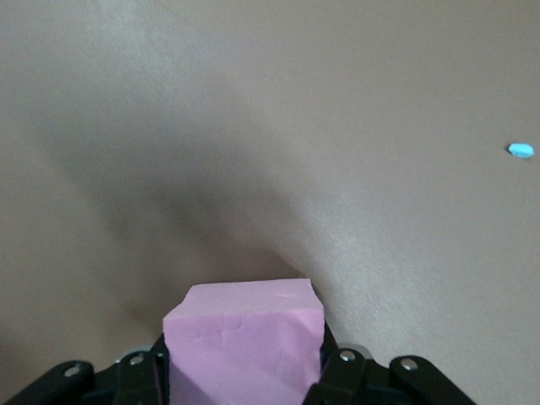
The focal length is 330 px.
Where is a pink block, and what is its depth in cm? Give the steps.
Position in the image: (245, 341)
Endpoints: (165, 341), (321, 341)
Apparent span = 321 − 165 = 156 px
Real span ≈ 5.8 cm
Depth = focal length × real span / apparent span = 330 × 5.8 / 156 = 12.3 cm
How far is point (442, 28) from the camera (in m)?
0.181
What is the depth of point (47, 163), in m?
0.181
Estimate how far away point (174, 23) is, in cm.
18.3
